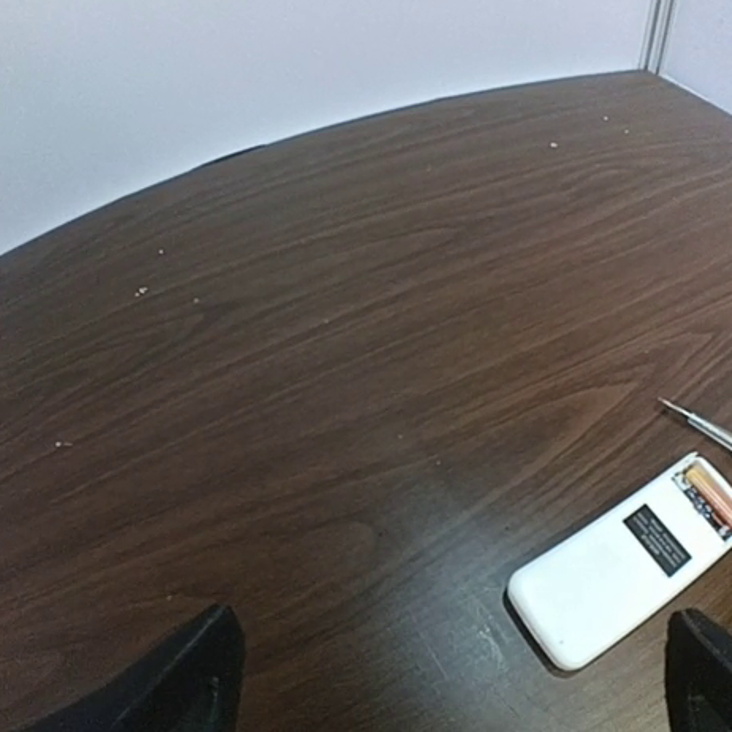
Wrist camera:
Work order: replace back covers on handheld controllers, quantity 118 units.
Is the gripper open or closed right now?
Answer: It is open.
How far forward until the jaws are level with the spot @ (715, 499)?
Answer: 13.9 centimeters
With respect to the gripper, is the spot @ (715, 499) located on the left or on the right?
Answer: right
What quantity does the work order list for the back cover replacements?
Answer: The work order lists 118 units.
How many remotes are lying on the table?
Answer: There is one remote on the table.
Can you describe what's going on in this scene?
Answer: A white device with an exposed compartment at one end lies face down on a dark wood-grain table, with the tip of a thin metal tool close by. Small pale specks are scattered over the tabletop, and a pale wall or partition stands behind it. Dark gripper fingers show at the bottom corners of the view.
